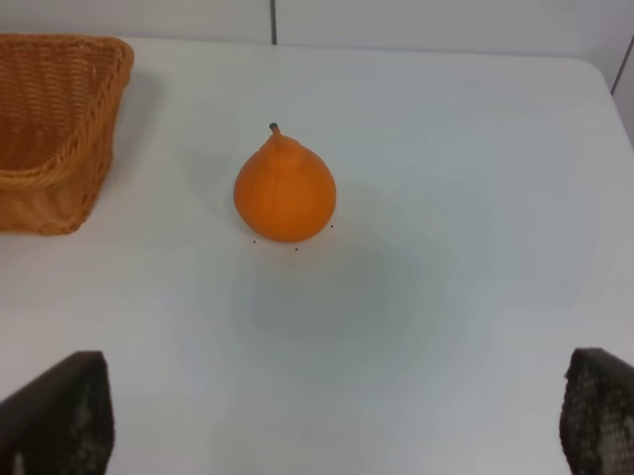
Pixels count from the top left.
Question: What distance lies between the orange seen at [284, 189] and the tips of the gripper?
Answer: 35.0 cm

